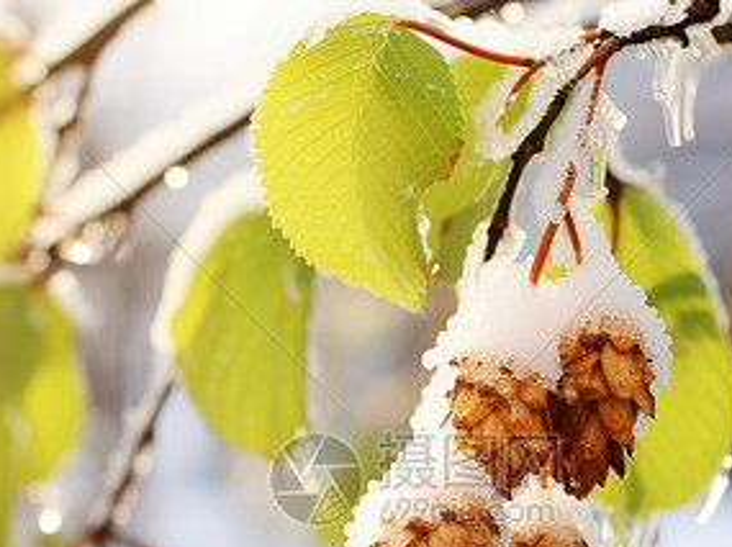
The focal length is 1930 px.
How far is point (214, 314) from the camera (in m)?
0.29
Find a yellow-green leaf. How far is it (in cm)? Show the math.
Location: (692, 365)
Edge pixels: (653, 196), (687, 502)
Apparent size = √((687 − 653)² + (502 − 196)²) = 308 px
Physical size ≈ 4.5 cm
Distance from the camera = focal length × physical size ÷ apparent size = 1930 × 4.5 ÷ 308 = 28.2 cm
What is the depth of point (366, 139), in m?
0.25
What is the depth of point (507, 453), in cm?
24.0
